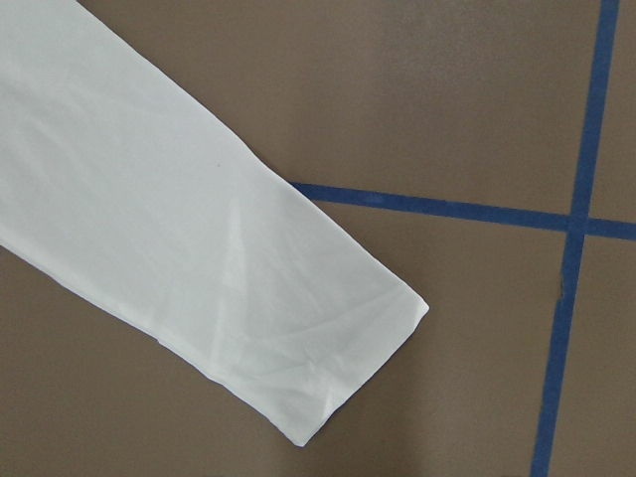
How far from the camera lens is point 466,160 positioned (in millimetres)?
284

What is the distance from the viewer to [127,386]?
1.068 feet

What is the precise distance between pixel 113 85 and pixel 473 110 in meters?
0.25

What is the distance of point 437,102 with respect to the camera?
288mm

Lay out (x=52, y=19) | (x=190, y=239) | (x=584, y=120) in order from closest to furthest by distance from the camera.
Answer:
(x=584, y=120), (x=190, y=239), (x=52, y=19)

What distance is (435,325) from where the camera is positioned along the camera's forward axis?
0.29 m

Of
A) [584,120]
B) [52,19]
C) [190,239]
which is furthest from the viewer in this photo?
[52,19]

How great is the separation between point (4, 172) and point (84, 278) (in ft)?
0.34

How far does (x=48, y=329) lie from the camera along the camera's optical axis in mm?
338

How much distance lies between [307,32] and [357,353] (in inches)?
8.38

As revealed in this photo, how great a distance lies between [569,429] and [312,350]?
161 millimetres

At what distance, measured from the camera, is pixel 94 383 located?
0.33 meters

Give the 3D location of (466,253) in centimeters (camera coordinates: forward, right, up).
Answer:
(28.4, 9.1, -1.0)

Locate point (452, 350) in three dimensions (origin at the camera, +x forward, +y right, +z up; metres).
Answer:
(0.285, 0.083, -0.070)

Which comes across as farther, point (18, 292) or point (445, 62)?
point (18, 292)

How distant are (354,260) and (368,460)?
12.8 centimetres

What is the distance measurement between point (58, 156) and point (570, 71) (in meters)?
0.35

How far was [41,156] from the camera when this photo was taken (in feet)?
1.11

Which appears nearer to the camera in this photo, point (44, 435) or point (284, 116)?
point (284, 116)

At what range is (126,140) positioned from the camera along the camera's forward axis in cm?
32.7

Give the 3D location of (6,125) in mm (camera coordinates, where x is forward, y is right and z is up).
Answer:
(342, -234, 83)

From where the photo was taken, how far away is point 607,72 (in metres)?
0.27
